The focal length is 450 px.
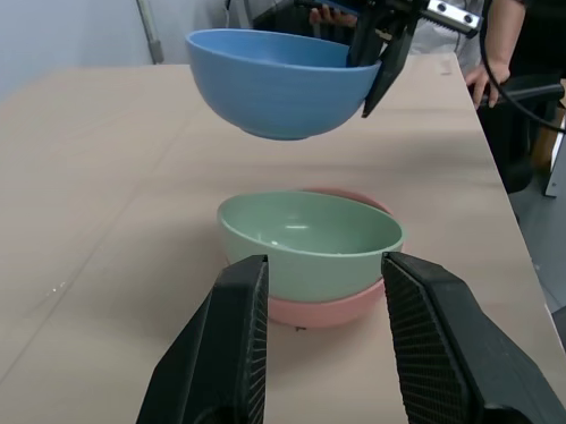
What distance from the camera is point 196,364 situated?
62mm

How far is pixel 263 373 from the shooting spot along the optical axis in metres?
0.070

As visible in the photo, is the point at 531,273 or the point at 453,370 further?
the point at 531,273

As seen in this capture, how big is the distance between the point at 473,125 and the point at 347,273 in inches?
15.33

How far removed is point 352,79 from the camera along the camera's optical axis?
290 millimetres

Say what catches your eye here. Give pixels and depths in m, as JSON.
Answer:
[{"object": "pink bowl", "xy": [321, 311], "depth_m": 0.273}]

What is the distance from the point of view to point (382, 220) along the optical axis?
32.3 cm

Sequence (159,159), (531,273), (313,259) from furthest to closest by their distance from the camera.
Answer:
(159,159)
(531,273)
(313,259)

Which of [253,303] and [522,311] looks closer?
[253,303]

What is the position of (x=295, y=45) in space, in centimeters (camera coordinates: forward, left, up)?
(37.9, -1.0, 13.9)

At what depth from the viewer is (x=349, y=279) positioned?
26.2 cm

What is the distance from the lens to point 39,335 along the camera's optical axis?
34.4 cm

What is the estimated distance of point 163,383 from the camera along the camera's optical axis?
0.199 feet

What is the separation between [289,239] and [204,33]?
0.167 m

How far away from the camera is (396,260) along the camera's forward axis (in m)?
0.092

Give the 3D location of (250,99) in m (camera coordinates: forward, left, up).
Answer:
(0.283, 0.021, 0.071)

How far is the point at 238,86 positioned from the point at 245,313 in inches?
9.06

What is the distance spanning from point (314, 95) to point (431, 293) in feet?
0.748
